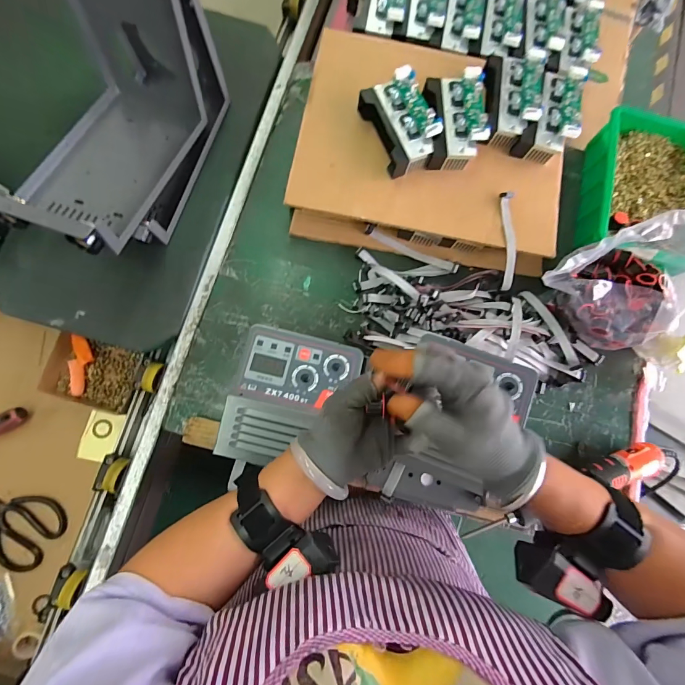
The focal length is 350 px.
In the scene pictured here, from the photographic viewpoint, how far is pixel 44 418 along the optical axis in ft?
1.839

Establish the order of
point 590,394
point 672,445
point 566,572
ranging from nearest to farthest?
1. point 566,572
2. point 590,394
3. point 672,445

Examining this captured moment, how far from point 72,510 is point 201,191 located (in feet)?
1.756

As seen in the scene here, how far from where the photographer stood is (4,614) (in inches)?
20.26

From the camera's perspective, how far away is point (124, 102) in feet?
1.830

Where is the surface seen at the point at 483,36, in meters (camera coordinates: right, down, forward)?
(0.226, -0.490, 0.564)

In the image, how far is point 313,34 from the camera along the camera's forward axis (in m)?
0.641

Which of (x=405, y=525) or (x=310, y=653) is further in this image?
(x=405, y=525)

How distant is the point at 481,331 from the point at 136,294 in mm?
514

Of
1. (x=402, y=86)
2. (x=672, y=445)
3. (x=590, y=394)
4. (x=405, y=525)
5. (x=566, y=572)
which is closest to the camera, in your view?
(x=566, y=572)

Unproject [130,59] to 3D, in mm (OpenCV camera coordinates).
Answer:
(-327, -437, 545)

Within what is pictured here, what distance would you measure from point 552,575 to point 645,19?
1862mm

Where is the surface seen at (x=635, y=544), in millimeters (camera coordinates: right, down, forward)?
(204, 141, 246)

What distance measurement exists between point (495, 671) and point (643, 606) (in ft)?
0.497

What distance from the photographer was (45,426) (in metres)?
0.560

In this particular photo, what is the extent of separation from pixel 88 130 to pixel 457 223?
0.561 m

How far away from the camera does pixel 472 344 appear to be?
0.505 metres

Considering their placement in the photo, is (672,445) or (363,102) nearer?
(363,102)

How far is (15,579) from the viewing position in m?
0.519

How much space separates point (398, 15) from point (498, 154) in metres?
0.264

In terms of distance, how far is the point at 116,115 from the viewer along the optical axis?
0.549m

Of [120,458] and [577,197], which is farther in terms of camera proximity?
[577,197]

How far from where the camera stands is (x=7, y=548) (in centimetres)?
52.5
